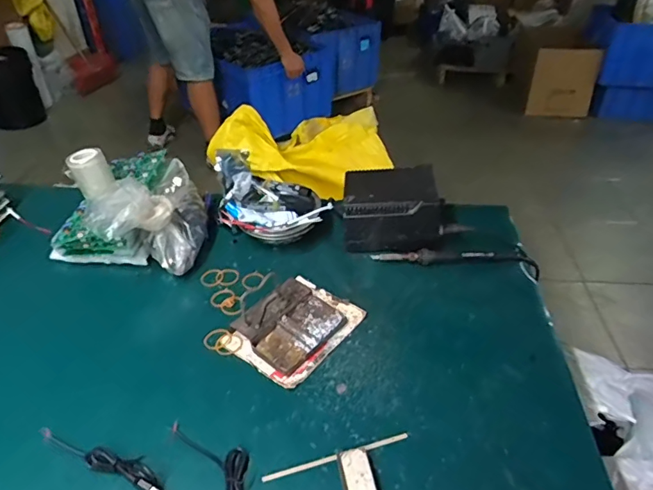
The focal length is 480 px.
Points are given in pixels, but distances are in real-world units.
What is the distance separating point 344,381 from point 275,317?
0.122 m

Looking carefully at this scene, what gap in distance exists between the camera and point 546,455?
472 mm

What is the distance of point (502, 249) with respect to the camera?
2.356ft

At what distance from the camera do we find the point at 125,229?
67.9cm

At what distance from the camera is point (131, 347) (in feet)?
1.935

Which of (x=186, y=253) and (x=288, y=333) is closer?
(x=288, y=333)

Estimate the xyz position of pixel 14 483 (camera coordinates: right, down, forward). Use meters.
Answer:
(-0.296, 0.227, 0.471)

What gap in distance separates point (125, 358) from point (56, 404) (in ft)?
0.264

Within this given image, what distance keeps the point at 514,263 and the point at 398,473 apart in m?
0.377

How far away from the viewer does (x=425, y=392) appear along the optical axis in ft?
1.760

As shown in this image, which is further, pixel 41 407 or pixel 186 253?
pixel 186 253

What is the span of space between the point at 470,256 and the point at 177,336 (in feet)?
1.387

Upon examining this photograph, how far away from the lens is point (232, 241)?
76.4 cm

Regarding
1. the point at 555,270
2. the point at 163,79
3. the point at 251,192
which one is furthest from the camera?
the point at 163,79

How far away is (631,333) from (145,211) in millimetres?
1572

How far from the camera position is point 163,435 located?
0.504 m

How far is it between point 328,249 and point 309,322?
0.151m

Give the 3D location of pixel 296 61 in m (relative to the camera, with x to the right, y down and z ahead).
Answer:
(-0.153, -0.947, 2.483)

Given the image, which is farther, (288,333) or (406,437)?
(288,333)

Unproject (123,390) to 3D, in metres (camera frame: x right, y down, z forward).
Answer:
(-0.226, 0.163, 0.548)

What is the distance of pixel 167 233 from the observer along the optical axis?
687mm

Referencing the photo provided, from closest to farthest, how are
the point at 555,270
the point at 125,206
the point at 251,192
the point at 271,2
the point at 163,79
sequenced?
the point at 125,206
the point at 251,192
the point at 555,270
the point at 271,2
the point at 163,79

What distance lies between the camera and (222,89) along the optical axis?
8.450 ft
